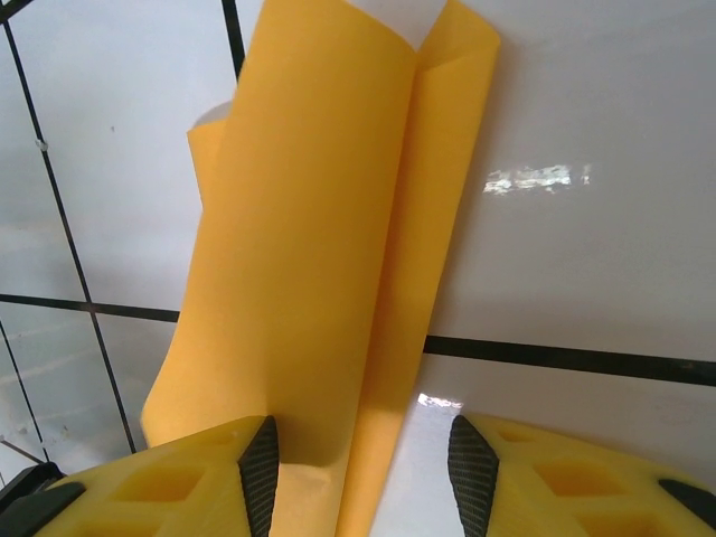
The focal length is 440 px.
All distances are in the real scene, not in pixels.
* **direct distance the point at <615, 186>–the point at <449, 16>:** 0.037 meters
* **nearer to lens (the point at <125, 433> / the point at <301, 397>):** the point at <301, 397>
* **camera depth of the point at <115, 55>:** 0.117 meters
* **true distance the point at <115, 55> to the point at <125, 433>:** 0.141 meters
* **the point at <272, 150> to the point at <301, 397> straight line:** 0.049 meters
